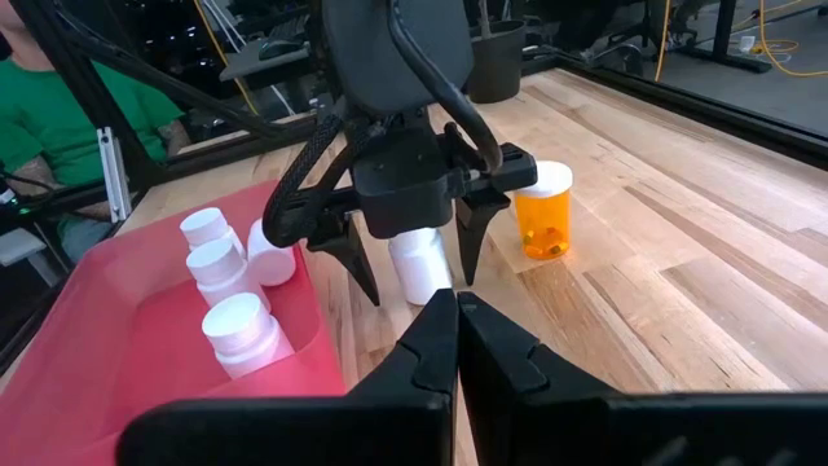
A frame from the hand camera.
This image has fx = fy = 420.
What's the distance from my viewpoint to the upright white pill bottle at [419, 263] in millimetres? 298 mm.
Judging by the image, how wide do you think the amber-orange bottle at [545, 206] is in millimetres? 40 mm.
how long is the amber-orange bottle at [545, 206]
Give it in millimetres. 77 mm.
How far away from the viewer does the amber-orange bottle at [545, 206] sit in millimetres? 304 mm.
